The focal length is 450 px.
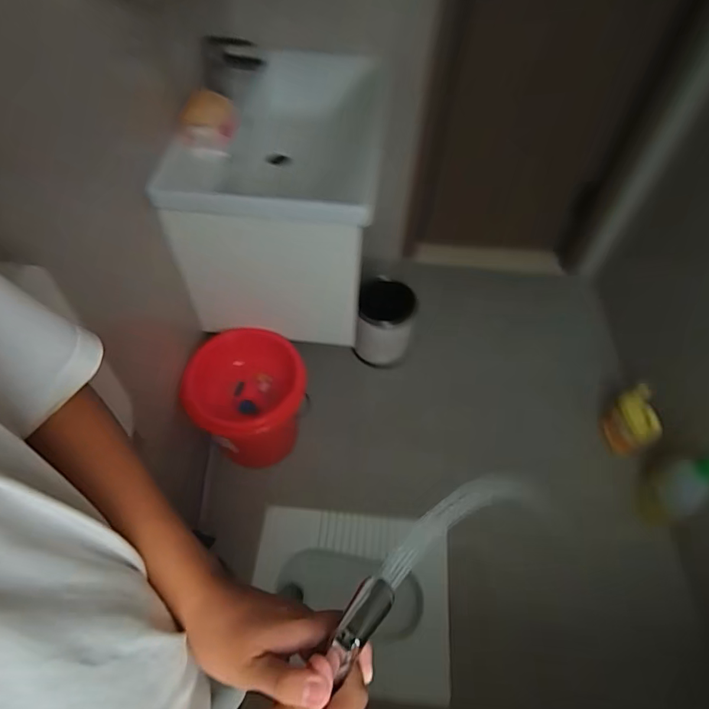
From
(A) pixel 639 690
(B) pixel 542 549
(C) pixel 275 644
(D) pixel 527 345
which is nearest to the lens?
(C) pixel 275 644

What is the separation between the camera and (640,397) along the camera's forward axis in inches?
58.27

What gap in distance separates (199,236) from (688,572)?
61.87 inches

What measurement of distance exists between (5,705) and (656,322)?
5.864 ft

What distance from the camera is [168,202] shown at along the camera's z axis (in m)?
1.053

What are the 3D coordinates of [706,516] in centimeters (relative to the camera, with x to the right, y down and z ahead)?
(96.4, 44.4, 123.5)

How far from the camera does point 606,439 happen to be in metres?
1.519

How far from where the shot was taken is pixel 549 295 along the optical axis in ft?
5.944

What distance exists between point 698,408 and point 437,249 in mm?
1336

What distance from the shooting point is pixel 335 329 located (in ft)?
4.650

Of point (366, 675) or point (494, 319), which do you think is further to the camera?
point (494, 319)

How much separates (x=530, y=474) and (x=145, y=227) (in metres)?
1.419

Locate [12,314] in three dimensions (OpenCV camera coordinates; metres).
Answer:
(-0.207, -0.024, 0.273)

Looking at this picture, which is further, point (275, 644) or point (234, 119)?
point (234, 119)

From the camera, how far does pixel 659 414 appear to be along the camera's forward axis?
4.704 feet

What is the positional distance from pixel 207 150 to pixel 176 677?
108.2 cm

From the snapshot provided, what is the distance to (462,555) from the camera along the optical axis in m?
1.499

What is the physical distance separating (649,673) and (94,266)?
1.782 metres

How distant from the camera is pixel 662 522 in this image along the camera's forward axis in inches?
51.28

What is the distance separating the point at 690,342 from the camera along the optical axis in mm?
1429

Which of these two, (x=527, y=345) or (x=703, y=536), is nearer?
(x=703, y=536)

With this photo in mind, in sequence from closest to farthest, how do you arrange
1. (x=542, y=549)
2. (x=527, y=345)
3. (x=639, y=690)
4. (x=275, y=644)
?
(x=275, y=644) < (x=639, y=690) < (x=542, y=549) < (x=527, y=345)

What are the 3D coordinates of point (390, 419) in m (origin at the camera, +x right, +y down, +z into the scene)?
(0.121, 0.218, 1.507)
